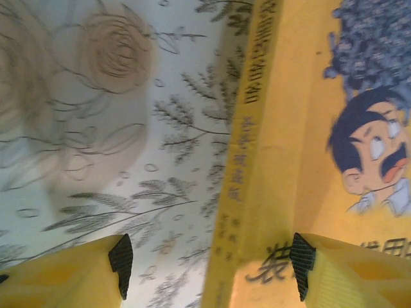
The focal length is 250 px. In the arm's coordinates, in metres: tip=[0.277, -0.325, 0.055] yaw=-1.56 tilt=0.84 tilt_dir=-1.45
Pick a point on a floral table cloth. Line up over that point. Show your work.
Floral table cloth: pixel (96, 128)
Where the gripper would land: (212, 246)
Error right in the image ≈ -0.019 m
Error up in the image ≈ 0.043 m
Image right, in the arm's axes = (cos(yaw), sin(yaw)) = (cos(-1.56), sin(-1.56)) = (0.011, -1.000)
Image up, in the arm's axes = (-sin(yaw), cos(yaw)) = (1.000, 0.011)
Move = error right × image right + error up × image up = -0.019 × (0.011, -1.000) + 0.043 × (1.000, 0.011) = (0.043, 0.019) m
Goal = tip + move = (0.277, -0.325) + (0.043, 0.019) = (0.320, -0.306) m
Distance to move = √(0.043² + 0.019²) = 0.047 m
Already lined up (within 0.02 m)? 0.047 ≥ 0.02, so no
